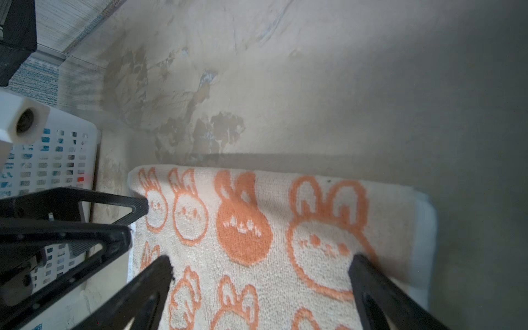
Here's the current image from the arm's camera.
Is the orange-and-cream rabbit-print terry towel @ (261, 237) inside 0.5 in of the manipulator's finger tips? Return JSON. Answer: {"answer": false}
